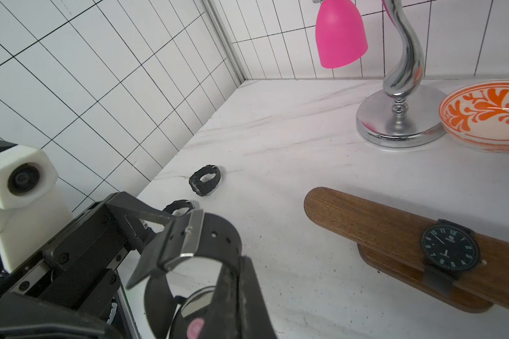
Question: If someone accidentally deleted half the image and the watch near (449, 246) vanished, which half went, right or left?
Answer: right

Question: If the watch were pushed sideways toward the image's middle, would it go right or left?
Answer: left

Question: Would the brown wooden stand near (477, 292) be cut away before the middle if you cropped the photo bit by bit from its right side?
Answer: yes

